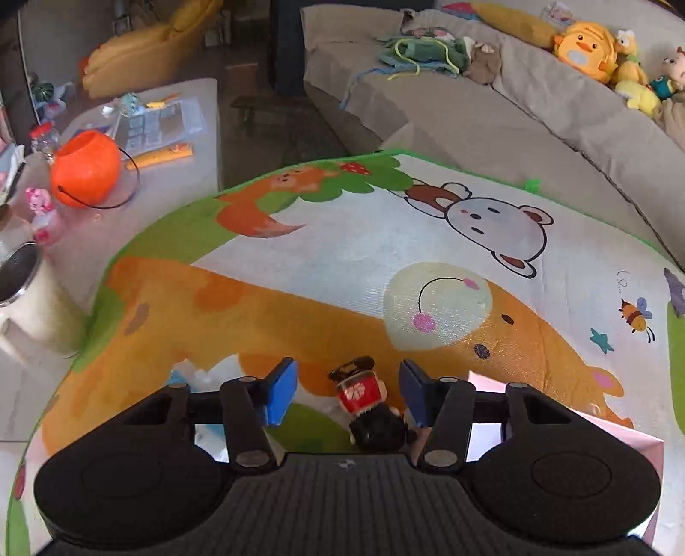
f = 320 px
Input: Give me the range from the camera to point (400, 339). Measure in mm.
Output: 237 millimetres
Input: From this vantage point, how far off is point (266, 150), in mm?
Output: 1107 millimetres
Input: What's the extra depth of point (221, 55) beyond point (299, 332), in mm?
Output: 2056 millimetres
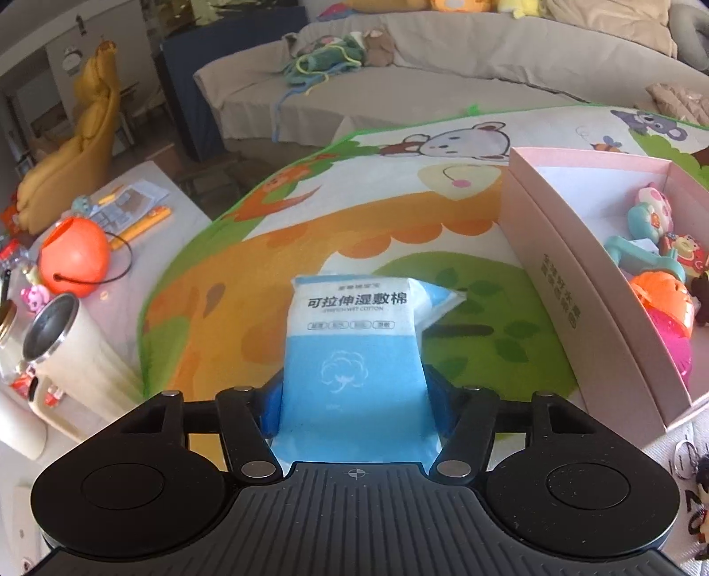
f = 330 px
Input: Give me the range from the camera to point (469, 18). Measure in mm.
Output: 869 millimetres
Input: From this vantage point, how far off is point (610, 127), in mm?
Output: 426 millimetres
